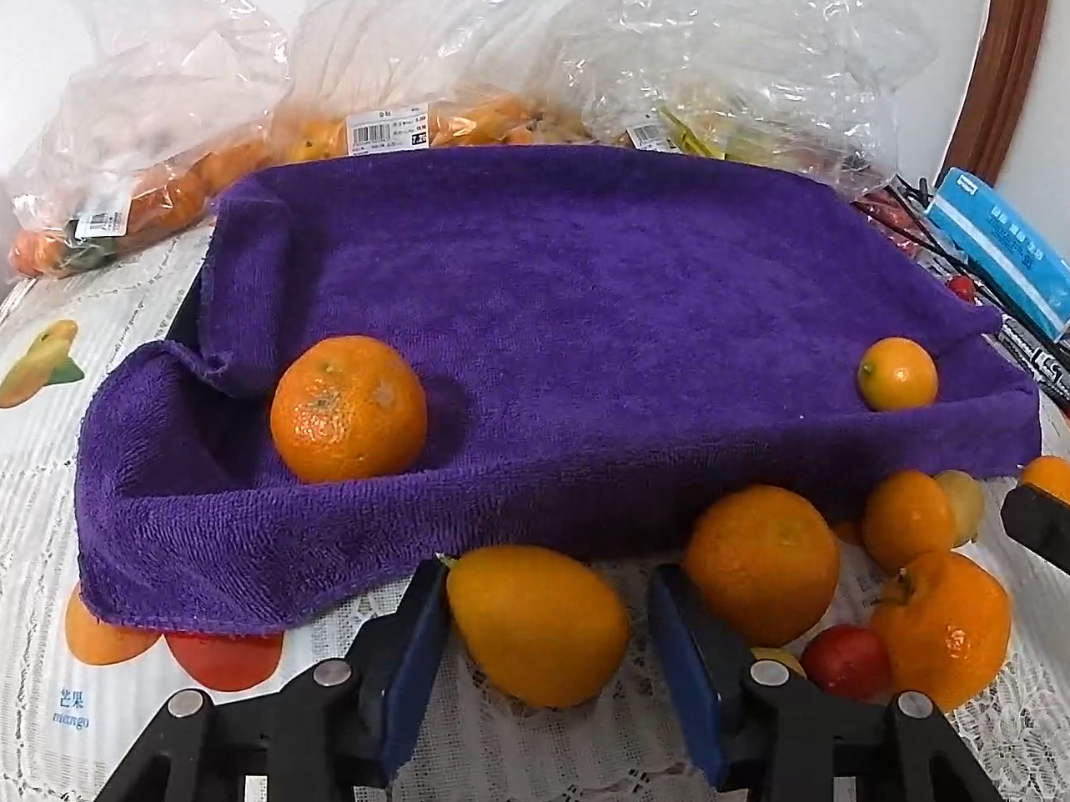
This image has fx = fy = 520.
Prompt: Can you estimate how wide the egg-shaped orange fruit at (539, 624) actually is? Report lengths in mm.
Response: 40 mm

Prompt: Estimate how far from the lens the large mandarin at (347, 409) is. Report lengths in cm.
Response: 11.4 cm

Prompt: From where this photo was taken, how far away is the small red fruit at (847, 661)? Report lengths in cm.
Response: 9.8 cm

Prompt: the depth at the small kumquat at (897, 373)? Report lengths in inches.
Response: 6.3 in

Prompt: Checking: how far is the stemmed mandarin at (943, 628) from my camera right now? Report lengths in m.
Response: 0.089 m

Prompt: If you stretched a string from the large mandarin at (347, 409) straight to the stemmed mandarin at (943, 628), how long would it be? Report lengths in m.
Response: 0.151 m

